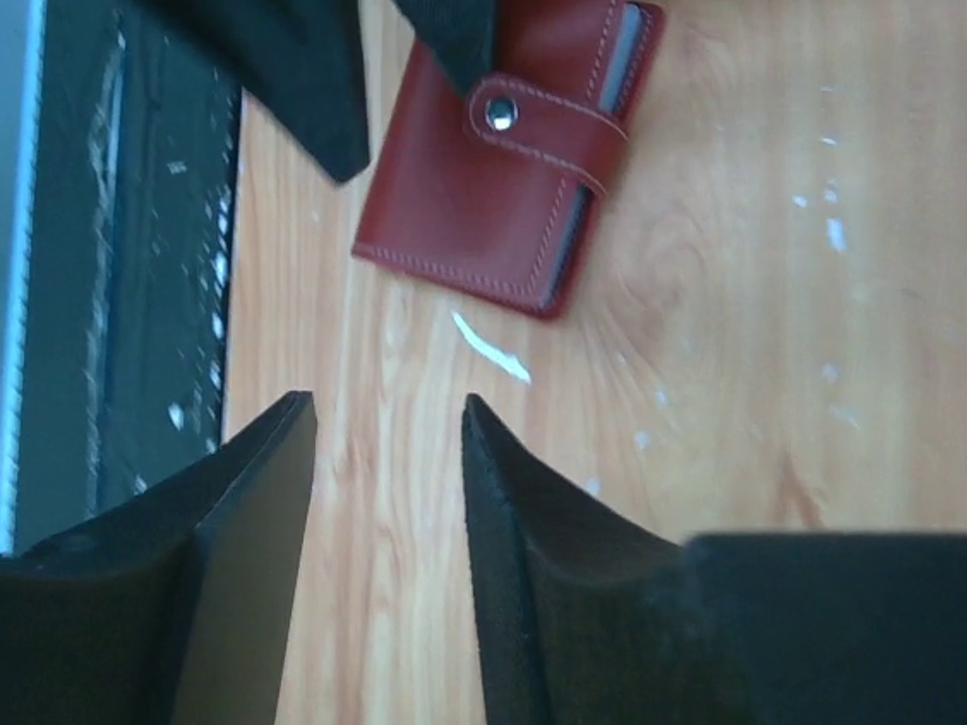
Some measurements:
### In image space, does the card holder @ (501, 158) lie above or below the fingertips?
above

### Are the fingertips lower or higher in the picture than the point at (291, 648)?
higher

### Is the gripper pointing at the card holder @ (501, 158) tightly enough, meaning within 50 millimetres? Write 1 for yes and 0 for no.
1

